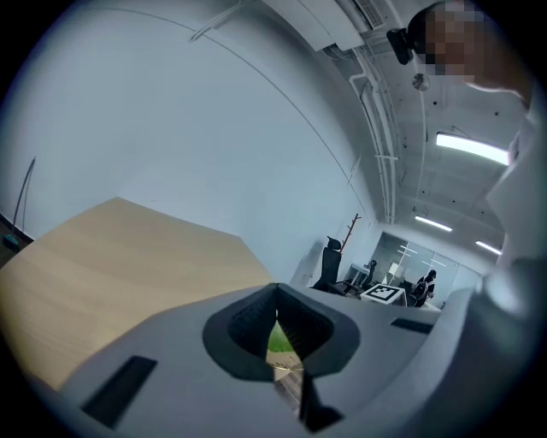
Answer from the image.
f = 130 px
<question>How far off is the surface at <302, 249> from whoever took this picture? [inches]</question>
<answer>67.6</answer>
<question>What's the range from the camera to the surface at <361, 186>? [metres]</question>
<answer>2.287</answer>
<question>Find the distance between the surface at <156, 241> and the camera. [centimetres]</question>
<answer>43.3</answer>
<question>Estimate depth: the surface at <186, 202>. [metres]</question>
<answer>0.791</answer>
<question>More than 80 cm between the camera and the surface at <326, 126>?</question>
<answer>yes</answer>
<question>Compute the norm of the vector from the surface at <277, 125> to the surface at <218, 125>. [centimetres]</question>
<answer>51.9</answer>
